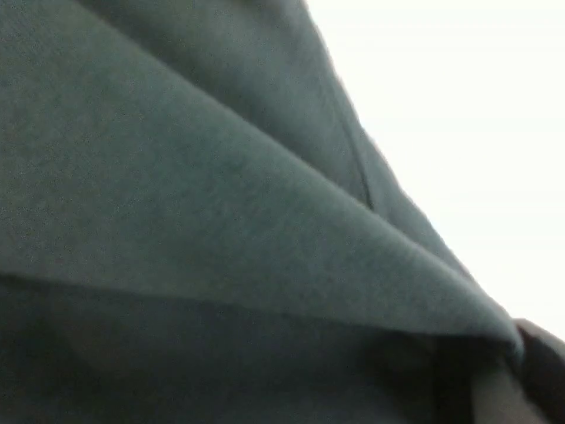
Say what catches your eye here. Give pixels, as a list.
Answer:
- shirt (139, 206)

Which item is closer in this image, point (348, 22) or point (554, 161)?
point (348, 22)

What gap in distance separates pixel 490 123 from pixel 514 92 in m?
0.02

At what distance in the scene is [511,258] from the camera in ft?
0.65

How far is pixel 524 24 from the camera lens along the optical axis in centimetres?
20.6

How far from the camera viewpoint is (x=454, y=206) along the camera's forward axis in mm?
193

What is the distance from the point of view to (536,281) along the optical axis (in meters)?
0.20

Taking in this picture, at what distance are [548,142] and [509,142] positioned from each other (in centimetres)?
1.8

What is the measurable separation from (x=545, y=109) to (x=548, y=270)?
62 mm

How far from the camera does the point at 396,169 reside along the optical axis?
0.615 ft

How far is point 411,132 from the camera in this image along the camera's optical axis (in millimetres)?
190

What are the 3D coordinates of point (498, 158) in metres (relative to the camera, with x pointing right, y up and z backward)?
(0.081, 0.020, -0.200)

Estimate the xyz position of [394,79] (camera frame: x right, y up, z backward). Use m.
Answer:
(0.039, 0.047, -0.189)

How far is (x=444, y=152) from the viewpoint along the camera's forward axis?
0.634 ft

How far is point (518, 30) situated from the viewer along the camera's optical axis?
0.20 metres
